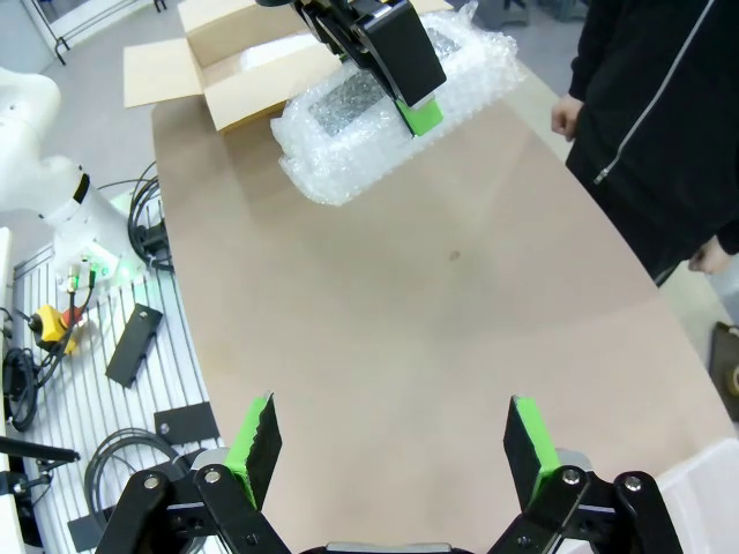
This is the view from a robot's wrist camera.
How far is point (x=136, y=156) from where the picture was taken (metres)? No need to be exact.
Depth: 1.92 metres.
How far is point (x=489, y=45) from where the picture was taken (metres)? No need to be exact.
Depth: 0.24 metres.
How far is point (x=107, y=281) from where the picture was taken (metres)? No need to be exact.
Depth: 0.71 metres.
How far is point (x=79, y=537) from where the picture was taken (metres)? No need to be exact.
Depth: 0.51 metres.
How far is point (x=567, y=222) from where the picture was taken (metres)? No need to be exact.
Depth: 0.54 metres.
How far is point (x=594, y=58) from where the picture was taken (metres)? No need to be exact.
Depth: 0.58 metres.
